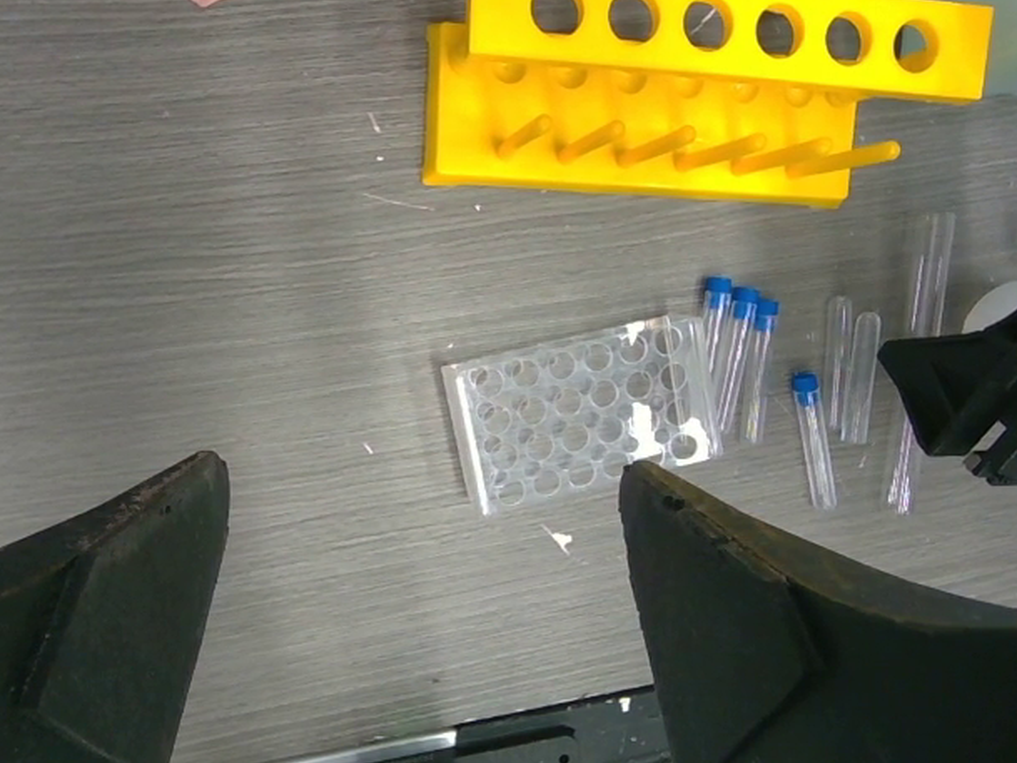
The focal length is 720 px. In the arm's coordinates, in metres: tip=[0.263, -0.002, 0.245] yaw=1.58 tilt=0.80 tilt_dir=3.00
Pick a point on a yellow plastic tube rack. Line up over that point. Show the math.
Yellow plastic tube rack: pixel (603, 139)
Going straight down, the gripper lands at: (363, 373)
Gap right in the picture ~ 0.101 m
Gap up in the picture ~ 0.106 m
Picture right, in the arm's axes = (cos(yaw), sin(yaw)) = (cos(1.58), sin(1.58)) = (-0.009, 1.000)
Picture up, in the arm's axes = (-sin(yaw), cos(yaw)) = (-1.000, -0.009)
Move = gap right * picture right + gap up * picture up = 0.101 * (-0.009, 1.000) + 0.106 * (-1.000, -0.009) = (-0.107, 0.100) m
Goal = tip + move = (0.263, -0.002) + (-0.107, 0.100) = (0.156, 0.098) m
Distance to move = sqrt((-0.107)**2 + 0.100**2) = 0.146 m
Lined up to begin with (within 0.02 m)? 0.146 >= 0.02, so no
